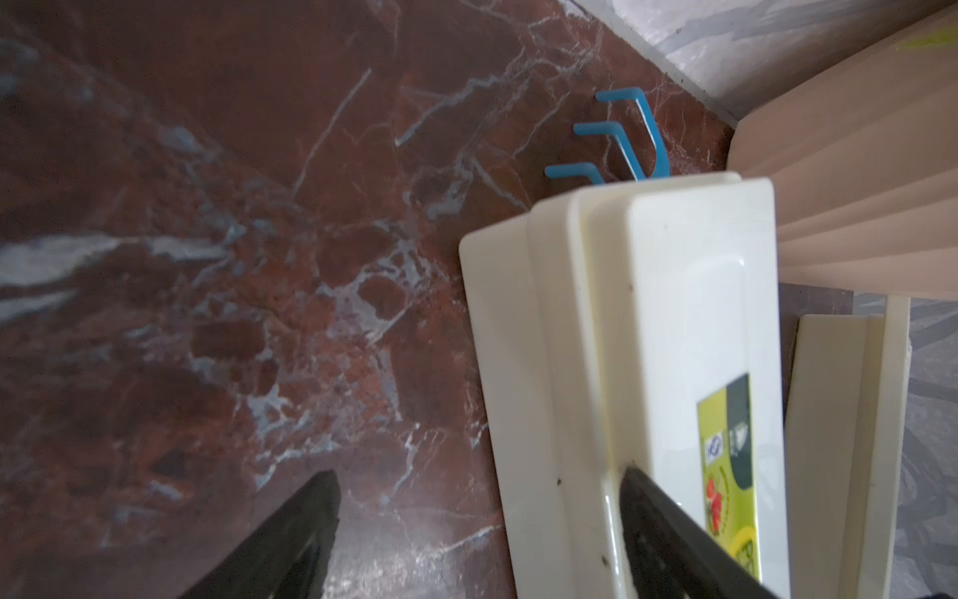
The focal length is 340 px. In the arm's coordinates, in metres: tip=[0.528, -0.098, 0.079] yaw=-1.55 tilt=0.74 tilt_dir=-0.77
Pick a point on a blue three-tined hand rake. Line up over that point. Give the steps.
Blue three-tined hand rake: at (622, 141)
Spot straight below the gripper: (401, 424)
Error right in the picture ≈ 0.121 m
Error up in the picture ≈ 0.135 m
Picture right, in the arm's axes = (cos(yaw), sin(yaw)) = (cos(-1.55), sin(-1.55)) = (0.021, -1.000)
Picture up, in the arm's axes = (-sin(yaw), cos(yaw)) = (1.000, 0.021)
Move = error right × picture right + error up × picture up = 0.121 × (0.021, -1.000) + 0.135 × (1.000, 0.021) = (0.138, -0.118) m
Target = tip + move = (0.528, -0.098) + (0.138, -0.118) = (0.666, -0.216) m
Distance to move = √(0.138² + (-0.118)²) = 0.182 m
Lined up to begin with (within 0.02 m)? 0.182 ≥ 0.02, so no
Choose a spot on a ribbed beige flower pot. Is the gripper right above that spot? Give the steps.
Ribbed beige flower pot: at (839, 208)
Spot straight below the gripper: (401, 424)
Error right in the picture ≈ 0.283 m
Error up in the picture ≈ 0.109 m
Picture right, in the arm's axes = (cos(yaw), sin(yaw)) = (cos(-1.55), sin(-1.55)) = (0.021, -1.000)
Picture up, in the arm's axes = (-sin(yaw), cos(yaw)) = (1.000, 0.021)
Move = error right × picture right + error up × picture up = 0.283 × (0.021, -1.000) + 0.109 × (1.000, 0.021) = (0.115, -0.281) m
Target = tip + move = (0.528, -0.098) + (0.115, -0.281) = (0.643, -0.379) m
Distance to move = √(0.115² + (-0.281)²) = 0.304 m
Lined up (within 0.02 m)? 0.304 ≥ 0.02, so no
